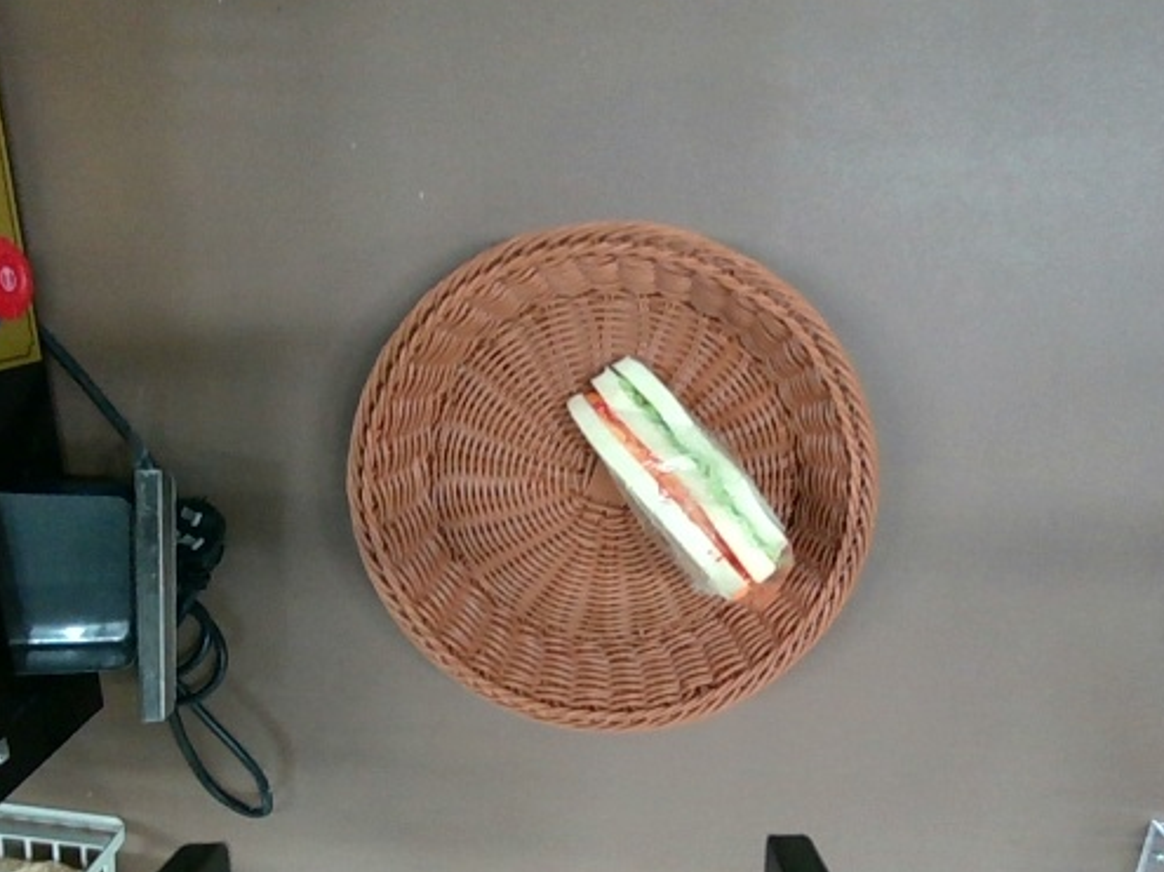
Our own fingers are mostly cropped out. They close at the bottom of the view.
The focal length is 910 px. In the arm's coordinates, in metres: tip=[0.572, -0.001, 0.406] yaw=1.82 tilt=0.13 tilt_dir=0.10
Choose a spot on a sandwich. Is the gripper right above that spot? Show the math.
Sandwich: at (680, 480)
Spot straight below the gripper: (607, 457)
Error right in the picture ≈ 0.039 m
Error up in the picture ≈ -0.007 m
Picture right, in the arm's axes = (cos(yaw), sin(yaw)) = (cos(1.82), sin(1.82)) = (-0.247, 0.969)
Picture up, in the arm's axes = (-sin(yaw), cos(yaw)) = (-0.969, -0.247)
Move = error right × picture right + error up × picture up = 0.039 × (-0.247, 0.969) + (-0.007) × (-0.969, -0.247) = (-0.003, 0.040) m
New position = tip + move = (0.572, -0.001) + (-0.003, 0.040) = (0.569, 0.039) m
Distance to move = √((-0.003)² + 0.040²) = 0.040 m
Lined up (within 0.02 m)? 0.040 ≥ 0.02, so no
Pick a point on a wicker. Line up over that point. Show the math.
Wicker: at (513, 567)
Spot straight below the gripper: (607, 457)
Error right in the picture ≈ -0.060 m
Error up in the picture ≈ -0.080 m
Picture right, in the arm's axes = (cos(yaw), sin(yaw)) = (cos(1.82), sin(1.82)) = (-0.247, 0.969)
Picture up, in the arm's axes = (-sin(yaw), cos(yaw)) = (-0.969, -0.247)
Move = error right × picture right + error up × picture up = -0.060 × (-0.247, 0.969) + (-0.080) × (-0.969, -0.247) = (0.092, -0.038) m
New position = tip + move = (0.572, -0.001) + (0.092, -0.038) = (0.664, -0.039) m
Distance to move = √(0.092² + (-0.038)²) = 0.100 m
Lined up before the move (within 0.02 m)? 0.100 ≥ 0.02, so no
